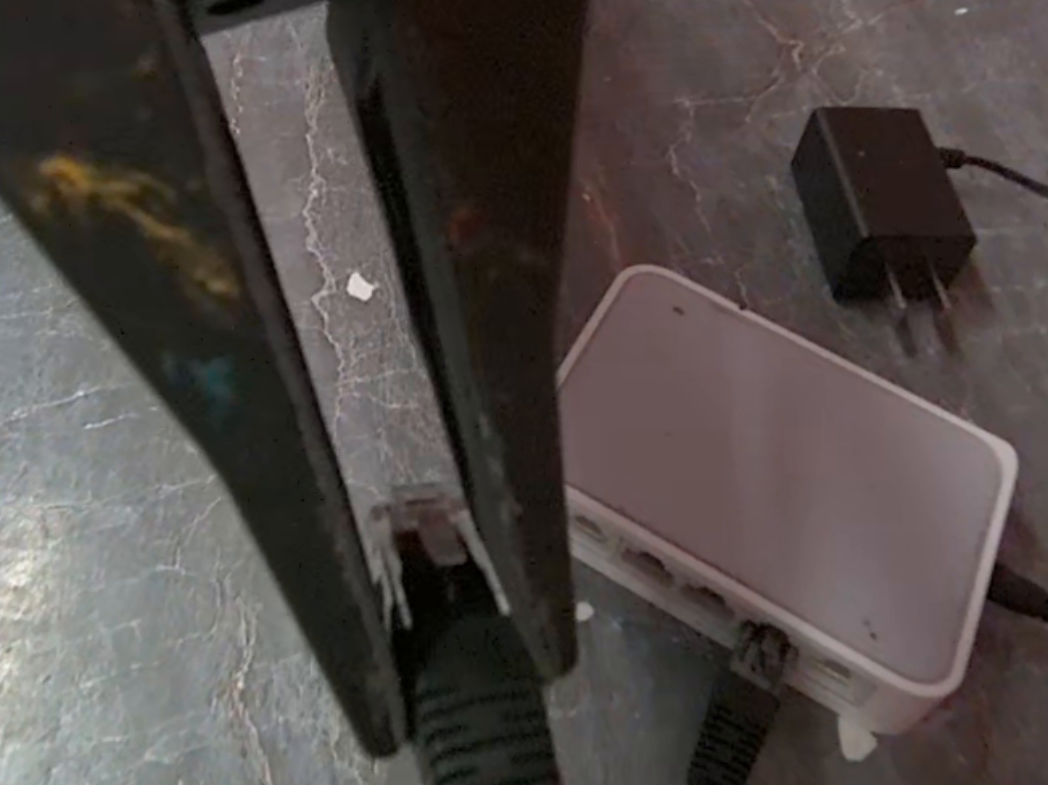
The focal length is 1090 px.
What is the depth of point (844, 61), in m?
0.375
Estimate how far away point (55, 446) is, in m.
0.257
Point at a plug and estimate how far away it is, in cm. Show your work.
Position in the image: (887, 222)
Edge pixels: (854, 106), (910, 296)
Size in the image = √((910 − 854)² + (296 − 106)²) = 198 px
Real size ≈ 5.5 cm
Depth = focal length × real size ÷ size in the image = 1090 × 5.5 ÷ 198 = 30.3 cm
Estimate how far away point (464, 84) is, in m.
0.085
